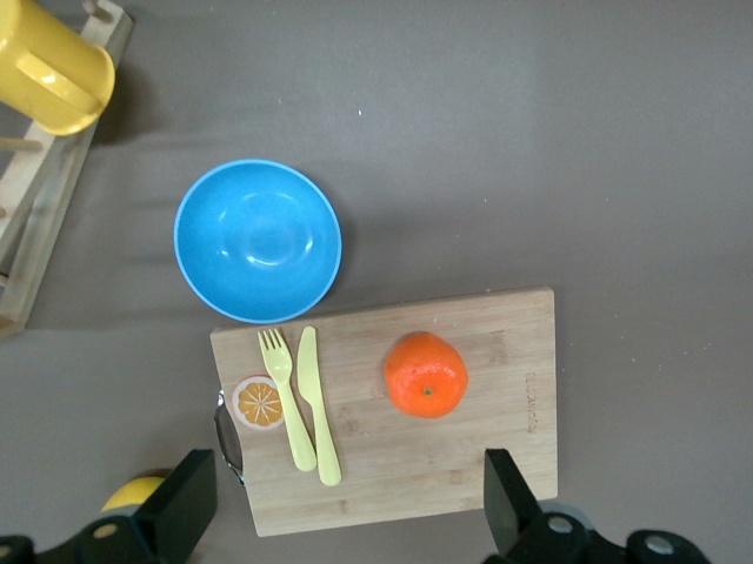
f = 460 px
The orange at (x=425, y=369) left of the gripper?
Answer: No
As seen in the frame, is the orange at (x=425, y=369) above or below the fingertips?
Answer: Above
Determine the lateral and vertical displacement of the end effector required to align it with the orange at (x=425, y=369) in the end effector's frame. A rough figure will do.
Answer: 2 in right, 1 in down
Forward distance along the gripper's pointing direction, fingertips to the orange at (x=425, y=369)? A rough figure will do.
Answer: 9 in
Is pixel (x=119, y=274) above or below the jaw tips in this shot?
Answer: Above
